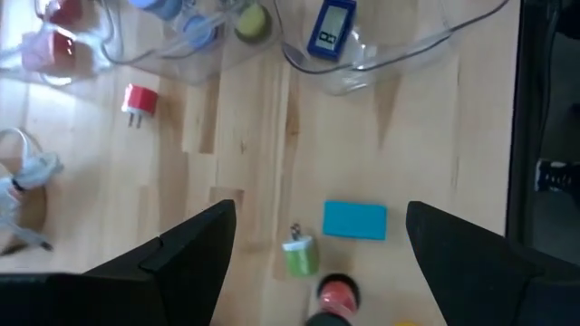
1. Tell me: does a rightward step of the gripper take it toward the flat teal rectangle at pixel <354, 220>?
yes
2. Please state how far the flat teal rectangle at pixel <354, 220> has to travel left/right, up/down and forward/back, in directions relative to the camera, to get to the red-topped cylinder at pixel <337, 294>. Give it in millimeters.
19 mm left, 72 mm down, 10 mm back
